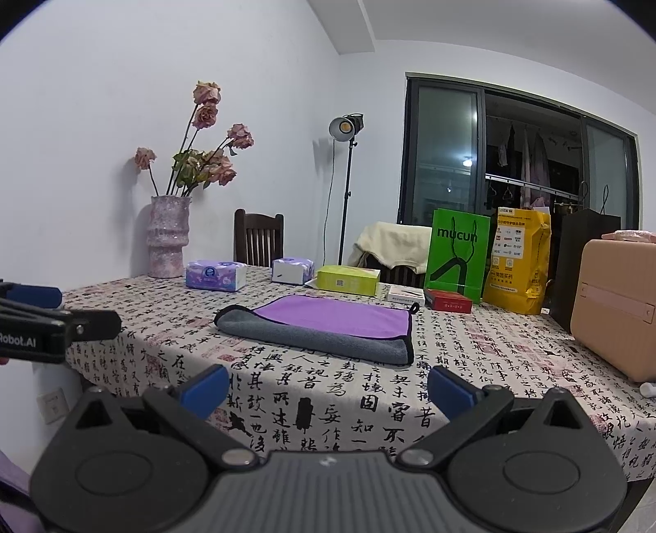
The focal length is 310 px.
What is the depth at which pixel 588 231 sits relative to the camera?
1.820ft

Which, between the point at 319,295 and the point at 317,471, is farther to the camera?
the point at 319,295

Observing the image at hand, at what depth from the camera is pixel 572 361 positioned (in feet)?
1.35

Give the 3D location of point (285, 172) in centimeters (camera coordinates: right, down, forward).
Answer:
(-26.2, -72.9, 170.0)

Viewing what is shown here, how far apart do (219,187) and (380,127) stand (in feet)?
5.38

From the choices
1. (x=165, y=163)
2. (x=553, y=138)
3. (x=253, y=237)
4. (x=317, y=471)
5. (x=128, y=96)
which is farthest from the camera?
(x=553, y=138)

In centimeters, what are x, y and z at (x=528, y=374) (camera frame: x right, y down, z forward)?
(29.9, 11.9, 37.7)

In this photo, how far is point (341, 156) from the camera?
216.1 cm

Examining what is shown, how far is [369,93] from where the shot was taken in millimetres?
2156

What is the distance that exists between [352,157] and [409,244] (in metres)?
1.02

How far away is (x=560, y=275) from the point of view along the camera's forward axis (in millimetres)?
751

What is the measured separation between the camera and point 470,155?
2.15 metres

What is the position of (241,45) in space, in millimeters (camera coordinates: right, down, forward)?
(-407, -1141, 1001)

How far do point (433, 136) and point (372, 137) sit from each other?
1.725 feet

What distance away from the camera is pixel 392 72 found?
206.7 centimetres

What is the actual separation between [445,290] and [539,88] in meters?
2.46

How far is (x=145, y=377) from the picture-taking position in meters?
0.40

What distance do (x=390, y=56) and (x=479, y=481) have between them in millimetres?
2949

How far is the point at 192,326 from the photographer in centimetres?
46.2

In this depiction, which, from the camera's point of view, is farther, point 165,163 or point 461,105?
point 461,105

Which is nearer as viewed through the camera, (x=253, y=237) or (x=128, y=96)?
(x=128, y=96)

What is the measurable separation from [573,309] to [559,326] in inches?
6.53

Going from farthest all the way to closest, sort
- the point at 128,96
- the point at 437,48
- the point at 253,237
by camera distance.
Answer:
1. the point at 437,48
2. the point at 253,237
3. the point at 128,96
